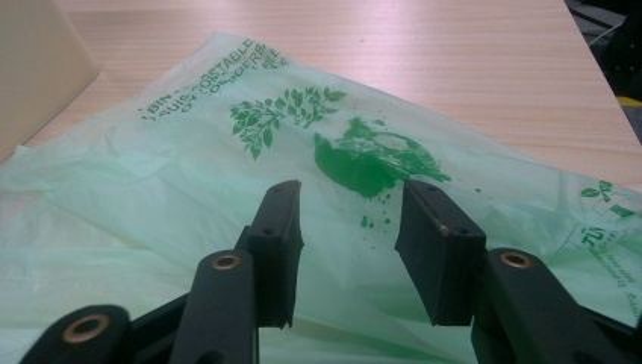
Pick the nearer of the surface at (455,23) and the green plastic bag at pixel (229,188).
green plastic bag at pixel (229,188)

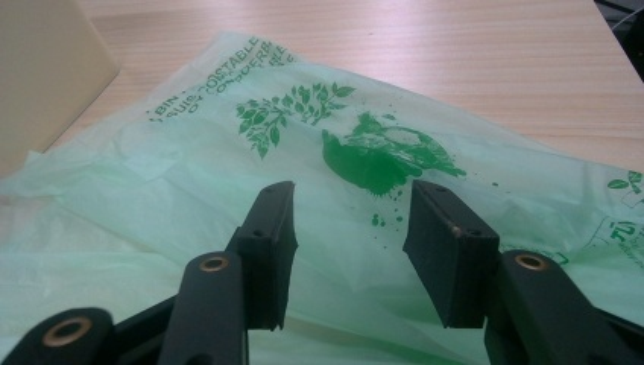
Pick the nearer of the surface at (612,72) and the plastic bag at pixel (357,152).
plastic bag at pixel (357,152)

